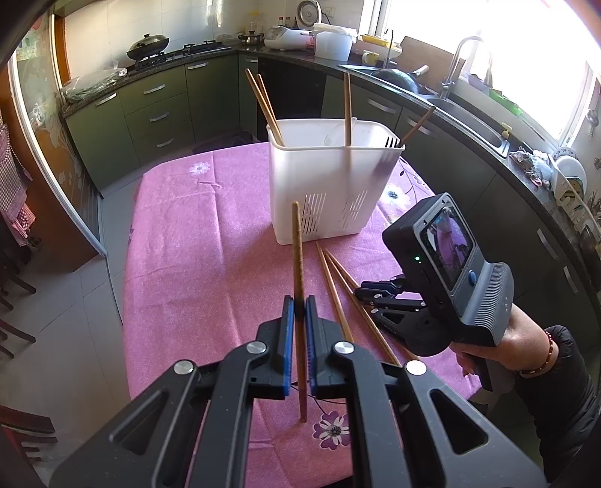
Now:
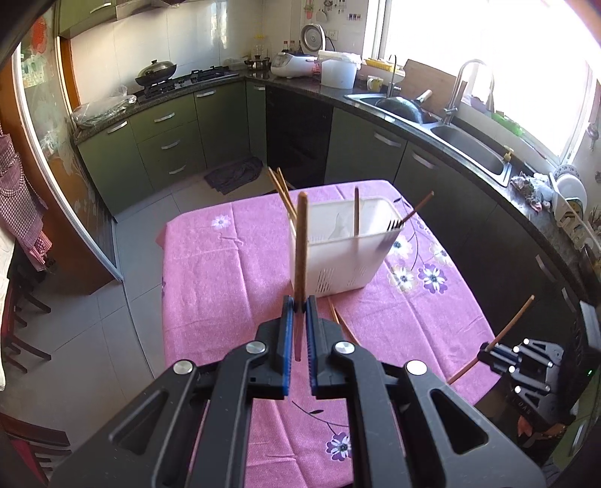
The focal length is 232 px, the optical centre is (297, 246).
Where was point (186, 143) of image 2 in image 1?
[175, 115]
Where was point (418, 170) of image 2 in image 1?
[413, 136]
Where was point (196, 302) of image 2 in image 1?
[163, 248]
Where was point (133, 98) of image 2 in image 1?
[124, 70]
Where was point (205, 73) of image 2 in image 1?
[197, 47]
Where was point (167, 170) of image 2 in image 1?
[155, 143]
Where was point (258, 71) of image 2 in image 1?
[252, 46]
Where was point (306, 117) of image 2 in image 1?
[298, 86]
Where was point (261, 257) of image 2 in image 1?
[240, 200]
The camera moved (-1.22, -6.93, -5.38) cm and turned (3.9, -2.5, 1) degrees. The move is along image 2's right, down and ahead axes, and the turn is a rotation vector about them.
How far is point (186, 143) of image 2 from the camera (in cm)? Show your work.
Same point in image 1: (175, 115)
Lens distortion: too large to triangulate
Estimated depth: about 142.6 cm
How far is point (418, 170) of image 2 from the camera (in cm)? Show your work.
Same point in image 1: (413, 136)
Lens distortion: too large to triangulate
Estimated depth: about 75.8 cm
